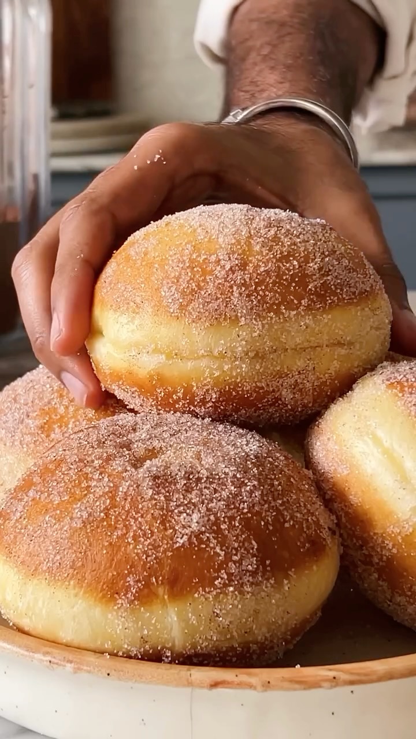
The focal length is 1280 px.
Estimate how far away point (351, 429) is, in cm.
39.0
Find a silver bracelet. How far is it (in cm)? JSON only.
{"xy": [305, 106], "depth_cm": 62.7}
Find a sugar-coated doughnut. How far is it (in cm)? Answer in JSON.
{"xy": [237, 316], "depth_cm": 39.3}
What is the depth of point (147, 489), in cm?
36.6
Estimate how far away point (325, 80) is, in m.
0.685
